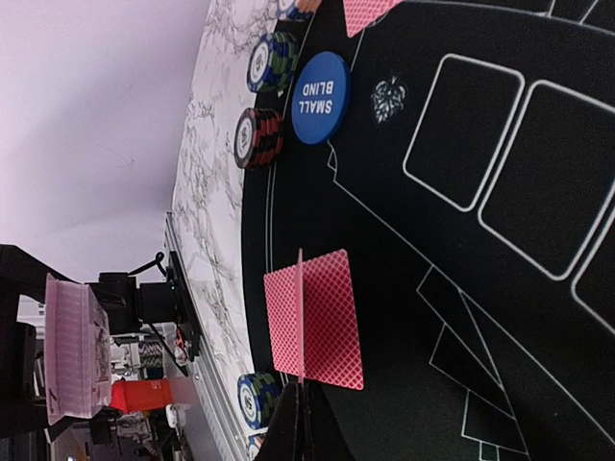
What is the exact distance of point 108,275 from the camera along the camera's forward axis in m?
0.406

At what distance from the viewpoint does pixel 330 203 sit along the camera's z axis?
0.505ft

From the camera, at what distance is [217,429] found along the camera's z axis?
34.7cm

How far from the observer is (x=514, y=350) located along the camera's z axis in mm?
75

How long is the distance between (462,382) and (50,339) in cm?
16.3

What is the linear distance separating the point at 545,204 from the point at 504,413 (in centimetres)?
6.1

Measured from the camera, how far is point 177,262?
1.660 ft

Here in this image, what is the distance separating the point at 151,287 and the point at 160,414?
294.2cm

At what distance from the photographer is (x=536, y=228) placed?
72 millimetres

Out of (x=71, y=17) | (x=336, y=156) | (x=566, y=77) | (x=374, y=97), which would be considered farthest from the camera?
(x=71, y=17)

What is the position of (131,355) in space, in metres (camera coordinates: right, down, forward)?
(-0.691, 0.523, 1.171)

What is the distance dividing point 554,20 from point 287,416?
0.419 ft

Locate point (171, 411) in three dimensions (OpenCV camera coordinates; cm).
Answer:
(-30.8, 44.1, 67.4)

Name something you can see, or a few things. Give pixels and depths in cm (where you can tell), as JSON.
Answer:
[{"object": "single card", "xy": [301, 318]}, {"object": "red card", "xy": [332, 322], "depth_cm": 15.0}, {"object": "blue SMALL BLIND button", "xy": [319, 85], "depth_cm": 15.4}]

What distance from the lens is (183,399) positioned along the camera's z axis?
1.823ft

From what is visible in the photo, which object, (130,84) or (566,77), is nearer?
(566,77)

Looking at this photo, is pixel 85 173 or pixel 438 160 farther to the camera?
pixel 85 173

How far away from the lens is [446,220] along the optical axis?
99 millimetres
